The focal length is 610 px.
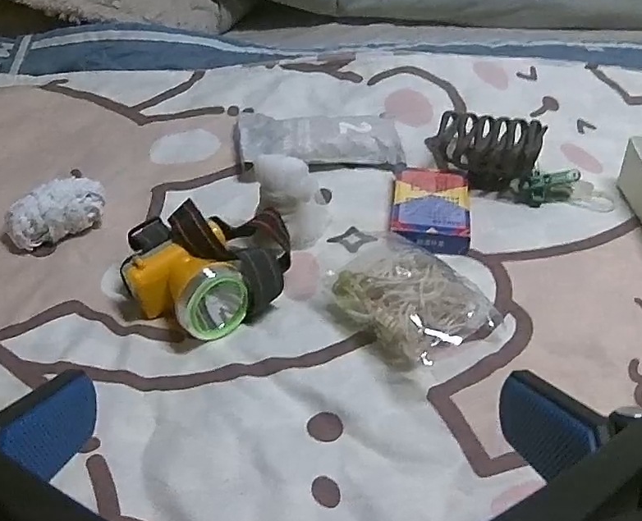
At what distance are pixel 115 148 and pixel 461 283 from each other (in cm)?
33.5

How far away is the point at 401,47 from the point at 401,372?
0.455 m

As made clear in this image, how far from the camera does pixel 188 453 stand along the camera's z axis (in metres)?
0.325

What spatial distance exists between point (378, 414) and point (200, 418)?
10.2 cm

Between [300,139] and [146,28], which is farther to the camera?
[146,28]

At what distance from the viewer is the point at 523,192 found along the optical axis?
488 mm

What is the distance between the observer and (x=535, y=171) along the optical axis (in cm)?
48.9

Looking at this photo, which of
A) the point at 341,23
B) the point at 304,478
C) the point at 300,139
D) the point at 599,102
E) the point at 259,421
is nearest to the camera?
the point at 304,478

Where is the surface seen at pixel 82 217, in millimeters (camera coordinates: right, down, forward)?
(-182, -32, 443)

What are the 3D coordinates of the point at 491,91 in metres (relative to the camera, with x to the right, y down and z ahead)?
(0.170, -0.166, 0.576)

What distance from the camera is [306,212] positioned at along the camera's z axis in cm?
44.2

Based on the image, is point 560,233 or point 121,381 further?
point 560,233

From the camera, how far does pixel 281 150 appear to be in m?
0.512

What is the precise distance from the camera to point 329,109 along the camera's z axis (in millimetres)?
573

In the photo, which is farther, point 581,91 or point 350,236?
point 581,91

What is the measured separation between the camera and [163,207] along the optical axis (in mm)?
488

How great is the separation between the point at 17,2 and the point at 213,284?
18.55 inches

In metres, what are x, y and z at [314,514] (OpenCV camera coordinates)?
(-0.002, 0.132, 0.300)

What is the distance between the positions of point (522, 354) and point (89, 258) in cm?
31.4

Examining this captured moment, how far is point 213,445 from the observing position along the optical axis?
1.083ft

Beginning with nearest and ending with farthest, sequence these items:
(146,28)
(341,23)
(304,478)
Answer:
1. (304,478)
2. (146,28)
3. (341,23)

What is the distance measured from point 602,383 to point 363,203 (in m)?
0.233

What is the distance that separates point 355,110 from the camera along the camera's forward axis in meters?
0.568
